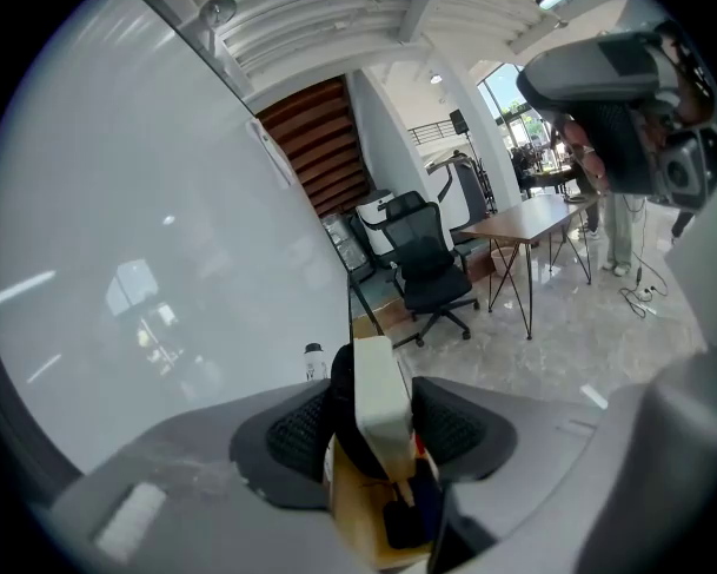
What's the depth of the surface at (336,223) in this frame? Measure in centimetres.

237.8

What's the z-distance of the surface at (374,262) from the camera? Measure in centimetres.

264.4

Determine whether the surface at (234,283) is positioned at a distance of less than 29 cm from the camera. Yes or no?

yes

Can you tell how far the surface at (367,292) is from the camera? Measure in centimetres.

226.9

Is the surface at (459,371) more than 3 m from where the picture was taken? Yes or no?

no

